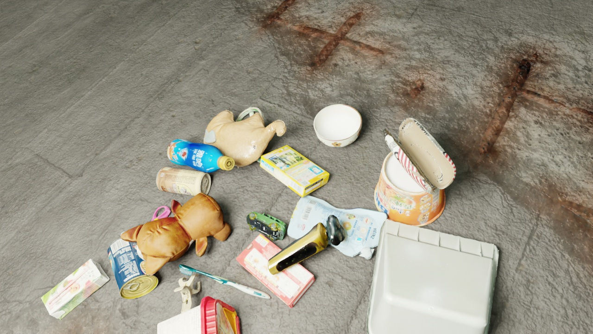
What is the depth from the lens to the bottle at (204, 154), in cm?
98.5
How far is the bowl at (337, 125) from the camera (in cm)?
101.8
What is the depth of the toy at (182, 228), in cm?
89.1
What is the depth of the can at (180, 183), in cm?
99.9
